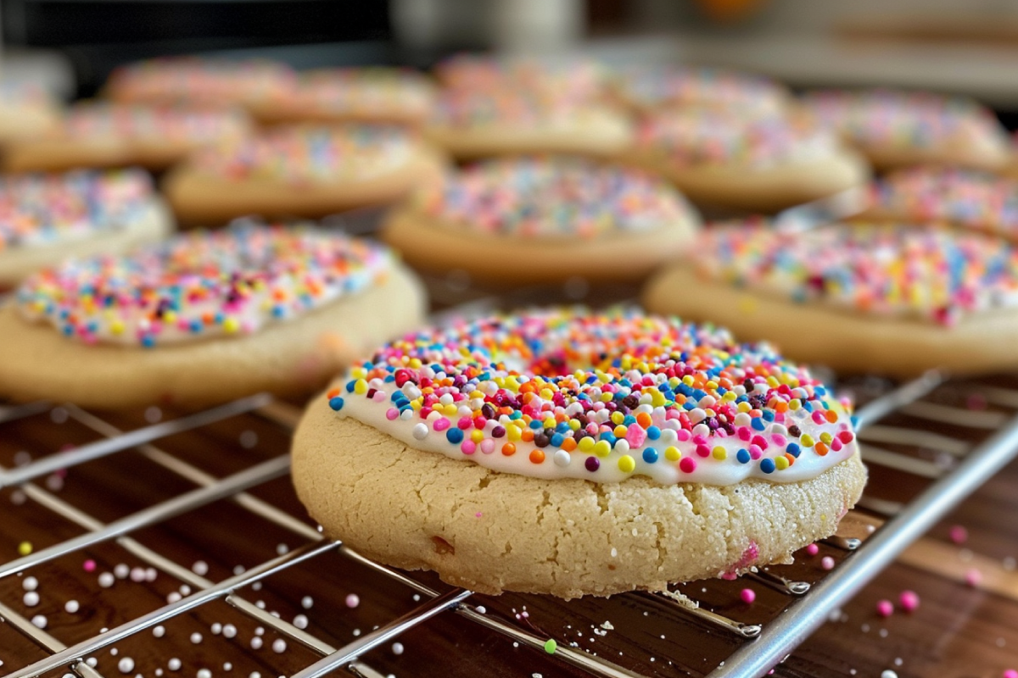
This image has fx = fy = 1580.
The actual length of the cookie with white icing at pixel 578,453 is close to 3 inches.
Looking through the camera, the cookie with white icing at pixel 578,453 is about 8 inches away.
